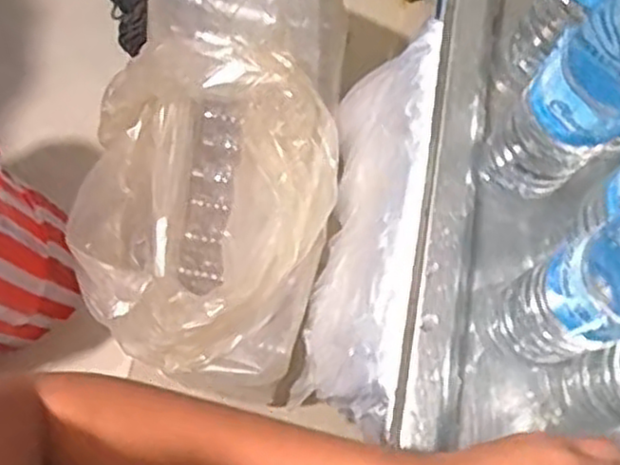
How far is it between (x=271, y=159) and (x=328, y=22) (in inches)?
8.99

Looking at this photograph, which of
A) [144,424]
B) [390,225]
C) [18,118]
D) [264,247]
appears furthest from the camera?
[18,118]

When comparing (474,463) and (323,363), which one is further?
(323,363)

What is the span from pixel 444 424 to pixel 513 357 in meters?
0.070

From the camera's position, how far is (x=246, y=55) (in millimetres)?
1071

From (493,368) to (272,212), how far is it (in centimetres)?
56.5

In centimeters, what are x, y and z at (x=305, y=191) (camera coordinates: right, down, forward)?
(-0.9, -5.9, 109.8)

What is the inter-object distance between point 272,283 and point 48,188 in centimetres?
61.9

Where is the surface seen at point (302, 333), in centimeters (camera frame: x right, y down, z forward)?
(-1.3, 15.1, 112.3)

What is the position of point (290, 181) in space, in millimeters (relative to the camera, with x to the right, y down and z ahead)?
(-30, -72, 1088)

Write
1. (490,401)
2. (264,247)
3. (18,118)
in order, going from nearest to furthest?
1. (490,401)
2. (264,247)
3. (18,118)

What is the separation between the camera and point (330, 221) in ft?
3.746

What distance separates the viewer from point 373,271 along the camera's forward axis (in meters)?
0.862

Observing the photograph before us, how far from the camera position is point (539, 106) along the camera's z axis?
45.2 cm

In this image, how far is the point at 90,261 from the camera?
41.95 inches

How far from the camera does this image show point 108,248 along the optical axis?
3.903ft

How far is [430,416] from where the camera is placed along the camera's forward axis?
50.2 centimetres

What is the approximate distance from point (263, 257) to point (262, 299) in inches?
2.73

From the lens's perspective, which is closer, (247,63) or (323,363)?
(323,363)

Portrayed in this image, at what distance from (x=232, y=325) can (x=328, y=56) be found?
1.442ft

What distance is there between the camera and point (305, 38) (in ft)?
3.687

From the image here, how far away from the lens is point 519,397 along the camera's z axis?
518mm

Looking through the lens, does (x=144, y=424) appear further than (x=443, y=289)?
No
